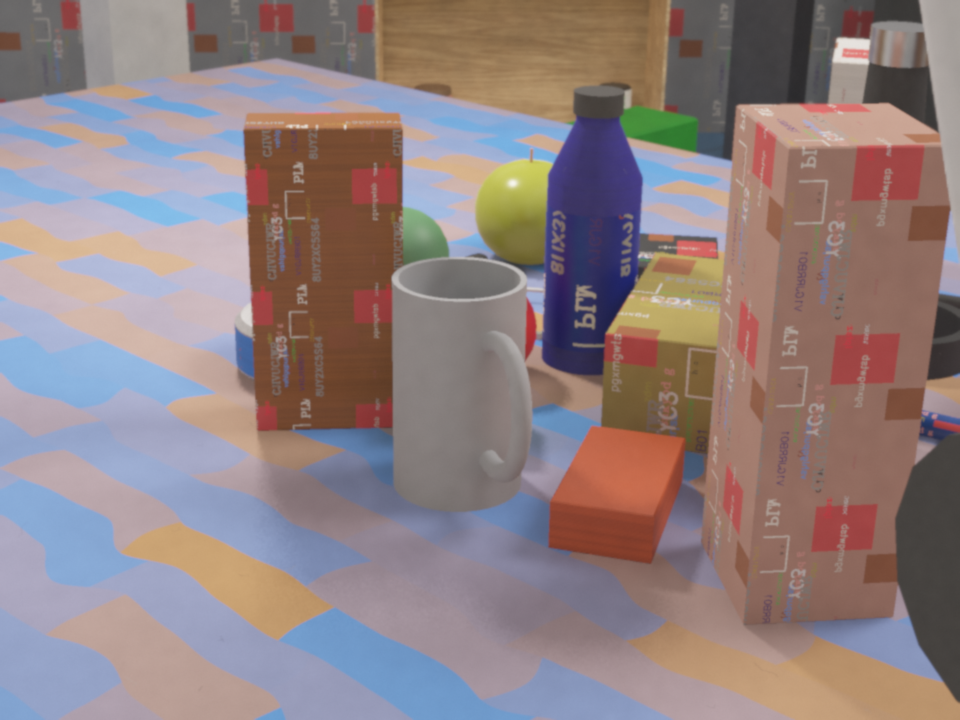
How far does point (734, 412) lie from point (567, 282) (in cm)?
25.5

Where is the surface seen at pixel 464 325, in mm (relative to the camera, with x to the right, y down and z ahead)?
(-7, -16, 709)

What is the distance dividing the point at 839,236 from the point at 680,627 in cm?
18.5

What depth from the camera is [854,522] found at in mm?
640

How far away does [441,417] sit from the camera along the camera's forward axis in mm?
728

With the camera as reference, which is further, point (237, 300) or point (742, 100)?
point (742, 100)

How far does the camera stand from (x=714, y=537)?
0.696m

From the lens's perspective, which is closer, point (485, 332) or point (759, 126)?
point (759, 126)

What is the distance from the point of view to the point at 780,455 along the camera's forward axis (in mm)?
623

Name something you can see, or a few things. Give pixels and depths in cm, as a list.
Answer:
- mug (459,383): 72.0 cm
- box (323,266): 79.7 cm

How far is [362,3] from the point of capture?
4.275 meters

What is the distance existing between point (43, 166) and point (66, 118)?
0.619 feet

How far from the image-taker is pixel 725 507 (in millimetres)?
676

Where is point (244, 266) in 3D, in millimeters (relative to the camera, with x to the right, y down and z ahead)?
(-172, -68, 1093)

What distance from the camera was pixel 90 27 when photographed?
274.9 cm

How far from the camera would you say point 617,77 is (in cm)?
303.6

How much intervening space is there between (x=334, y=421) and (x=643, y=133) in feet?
4.888

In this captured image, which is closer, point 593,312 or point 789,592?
point 789,592
